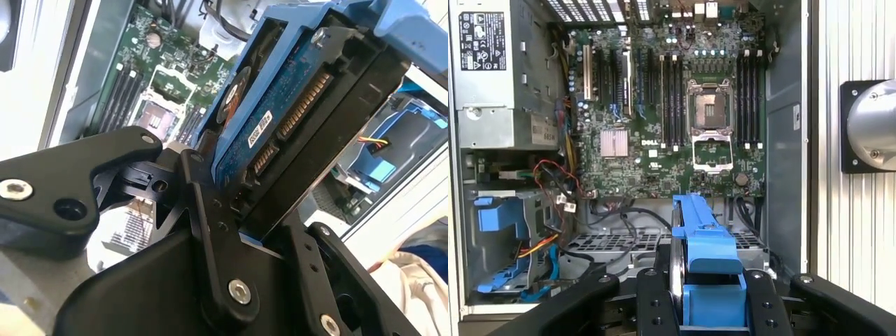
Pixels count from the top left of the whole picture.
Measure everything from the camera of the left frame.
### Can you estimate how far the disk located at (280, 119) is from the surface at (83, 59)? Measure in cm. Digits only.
26.9

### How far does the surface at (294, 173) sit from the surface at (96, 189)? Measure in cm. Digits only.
6.8

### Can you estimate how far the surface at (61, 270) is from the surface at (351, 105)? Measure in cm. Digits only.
9.0

